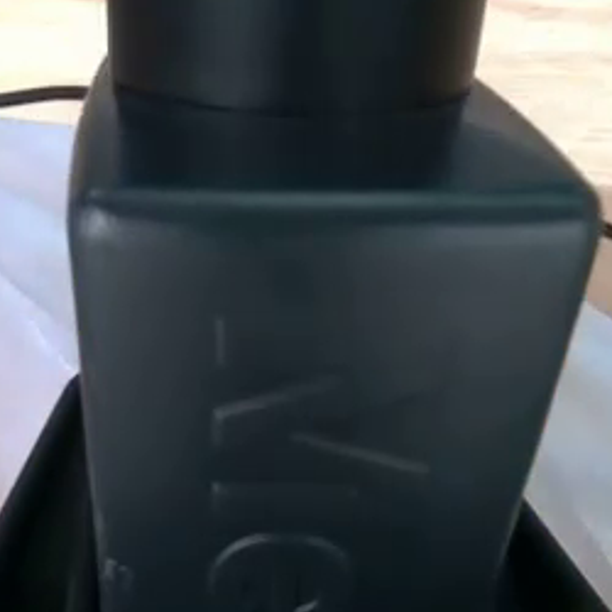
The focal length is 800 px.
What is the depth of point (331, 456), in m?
0.063
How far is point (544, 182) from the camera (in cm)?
5.4
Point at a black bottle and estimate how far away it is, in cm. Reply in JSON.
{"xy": [334, 221], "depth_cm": 5.3}
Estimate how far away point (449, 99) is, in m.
0.066
